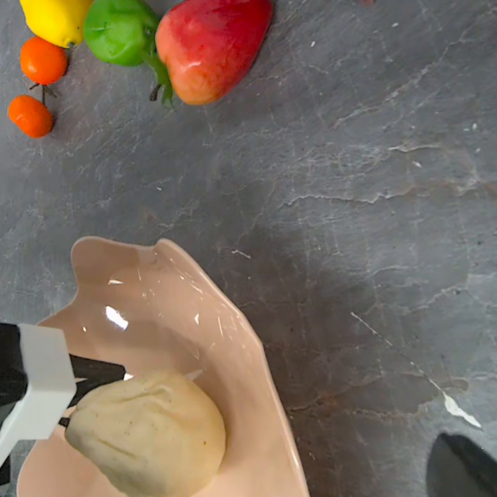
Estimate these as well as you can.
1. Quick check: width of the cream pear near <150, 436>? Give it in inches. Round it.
3
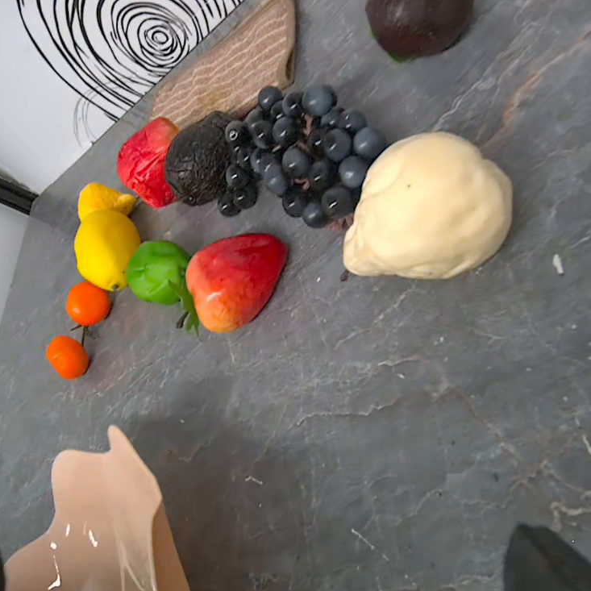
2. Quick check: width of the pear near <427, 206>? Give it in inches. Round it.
3
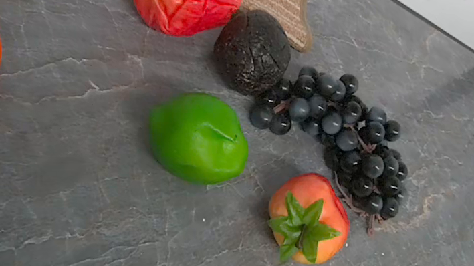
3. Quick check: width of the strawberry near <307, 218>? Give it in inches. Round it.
2
